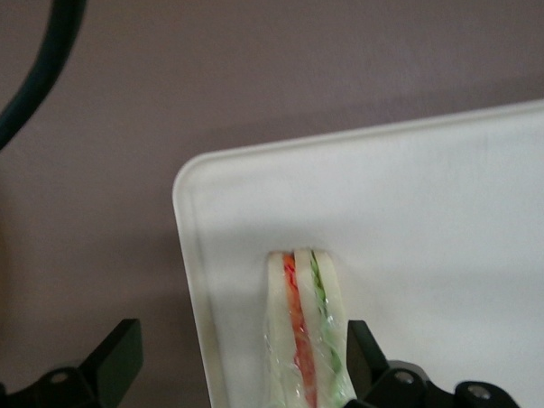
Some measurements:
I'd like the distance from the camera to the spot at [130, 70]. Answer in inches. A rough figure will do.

11in

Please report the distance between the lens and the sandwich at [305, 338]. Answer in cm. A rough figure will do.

20cm

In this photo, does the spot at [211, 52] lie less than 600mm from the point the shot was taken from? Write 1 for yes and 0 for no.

1

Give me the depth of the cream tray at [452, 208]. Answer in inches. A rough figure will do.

10in

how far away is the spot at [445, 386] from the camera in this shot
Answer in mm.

271mm

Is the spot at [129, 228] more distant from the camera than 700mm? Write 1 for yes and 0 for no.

0

